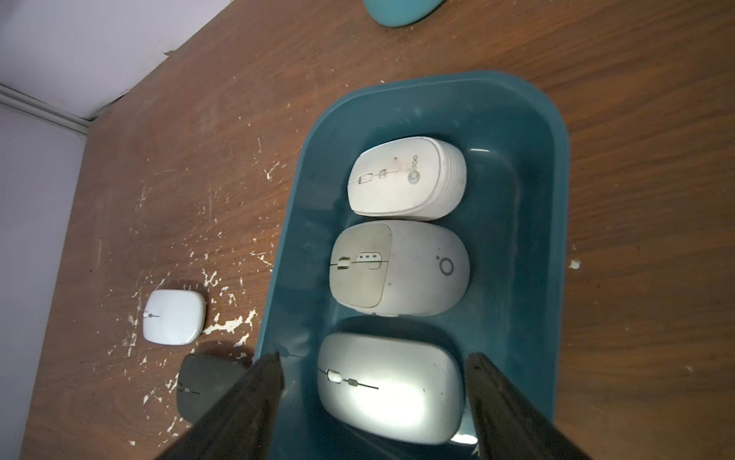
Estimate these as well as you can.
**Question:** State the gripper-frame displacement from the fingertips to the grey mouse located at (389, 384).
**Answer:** right 0.012 m / down 0.073 m / forward 0.043 m

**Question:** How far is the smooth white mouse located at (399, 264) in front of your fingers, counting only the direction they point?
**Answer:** 0.077 m

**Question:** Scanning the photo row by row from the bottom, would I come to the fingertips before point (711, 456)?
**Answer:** no

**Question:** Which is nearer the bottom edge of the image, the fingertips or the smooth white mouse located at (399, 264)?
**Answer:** the fingertips

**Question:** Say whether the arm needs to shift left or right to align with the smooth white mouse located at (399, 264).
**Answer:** right

